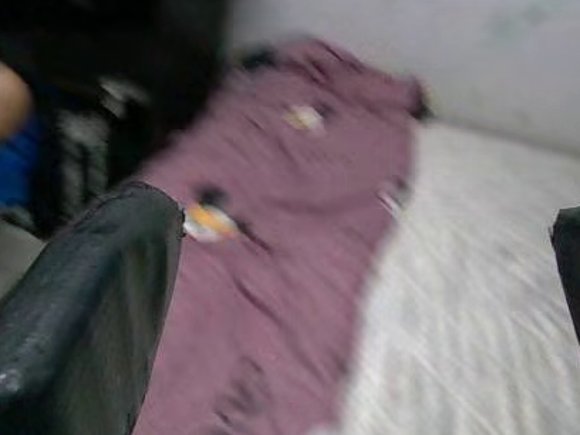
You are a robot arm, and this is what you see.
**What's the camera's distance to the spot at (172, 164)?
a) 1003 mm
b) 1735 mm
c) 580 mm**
a) 1003 mm

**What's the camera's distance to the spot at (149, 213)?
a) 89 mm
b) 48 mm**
a) 89 mm

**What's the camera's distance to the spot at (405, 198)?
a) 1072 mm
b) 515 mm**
a) 1072 mm

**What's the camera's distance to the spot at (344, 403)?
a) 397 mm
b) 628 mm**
b) 628 mm

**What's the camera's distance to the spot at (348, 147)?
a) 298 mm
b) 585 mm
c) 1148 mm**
c) 1148 mm

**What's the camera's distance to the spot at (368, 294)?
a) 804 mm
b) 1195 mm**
a) 804 mm

